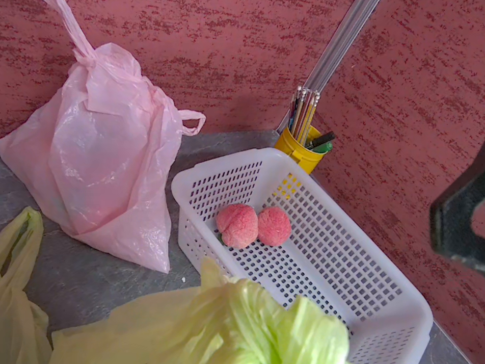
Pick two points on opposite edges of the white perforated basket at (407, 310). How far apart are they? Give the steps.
True span ≈ 38.3 cm
Edge pixels: (182, 170), (427, 345)
Apparent span = √((427 − 182)² + (345 − 170)²) = 301 px
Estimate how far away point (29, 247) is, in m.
0.396
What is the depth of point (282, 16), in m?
0.634
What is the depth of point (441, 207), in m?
0.104
